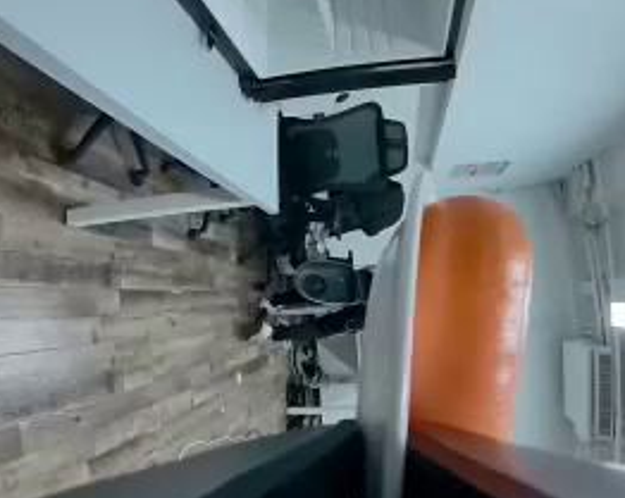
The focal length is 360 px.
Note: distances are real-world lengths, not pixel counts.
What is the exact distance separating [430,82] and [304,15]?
33.4 cm

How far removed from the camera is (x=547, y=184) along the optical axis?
3.245 m

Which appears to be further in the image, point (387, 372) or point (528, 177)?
point (528, 177)

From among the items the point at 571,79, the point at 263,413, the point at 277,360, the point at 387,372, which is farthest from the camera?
the point at 277,360

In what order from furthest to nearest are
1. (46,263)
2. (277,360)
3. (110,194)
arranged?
(277,360), (110,194), (46,263)

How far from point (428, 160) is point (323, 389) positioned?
246.0 centimetres

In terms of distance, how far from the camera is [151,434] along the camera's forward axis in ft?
4.764

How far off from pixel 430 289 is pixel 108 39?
1.640 ft

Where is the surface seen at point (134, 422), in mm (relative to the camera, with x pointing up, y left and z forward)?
(-706, 740, 1359)

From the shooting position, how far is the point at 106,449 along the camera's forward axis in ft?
3.860

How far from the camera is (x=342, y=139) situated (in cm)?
194.2

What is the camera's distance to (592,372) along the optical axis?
2.492m

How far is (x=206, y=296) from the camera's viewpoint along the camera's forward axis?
2059 mm

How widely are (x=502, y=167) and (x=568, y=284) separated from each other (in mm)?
1422

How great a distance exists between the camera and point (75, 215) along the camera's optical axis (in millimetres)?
1125

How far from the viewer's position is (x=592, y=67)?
4.704 feet

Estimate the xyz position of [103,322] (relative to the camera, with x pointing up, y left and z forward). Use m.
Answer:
(-0.275, 0.784, 1.277)

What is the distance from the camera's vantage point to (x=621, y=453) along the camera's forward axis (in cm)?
227.3

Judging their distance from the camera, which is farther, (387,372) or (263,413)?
(263,413)

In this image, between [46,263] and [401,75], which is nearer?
[401,75]

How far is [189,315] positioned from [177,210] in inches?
39.04

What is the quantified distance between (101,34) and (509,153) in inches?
117.85

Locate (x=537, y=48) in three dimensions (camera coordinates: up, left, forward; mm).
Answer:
(986, -1068, 1392)
